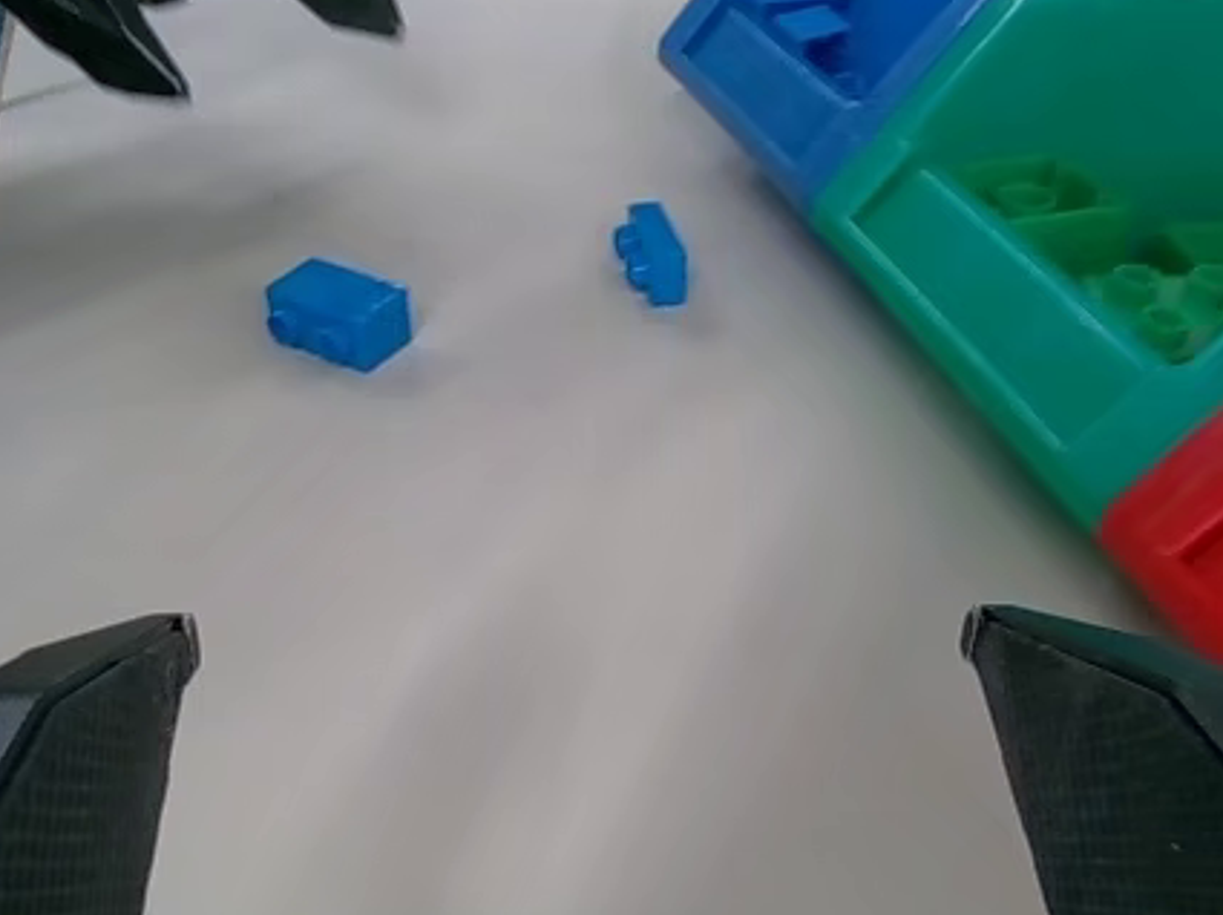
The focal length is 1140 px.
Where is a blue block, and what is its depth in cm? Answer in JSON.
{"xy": [335, 312], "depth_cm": 27.4}
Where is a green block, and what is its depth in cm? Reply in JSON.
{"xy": [1057, 231], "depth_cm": 24.7}
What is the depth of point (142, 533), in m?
0.236
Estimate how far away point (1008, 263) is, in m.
0.231
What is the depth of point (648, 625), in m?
0.213
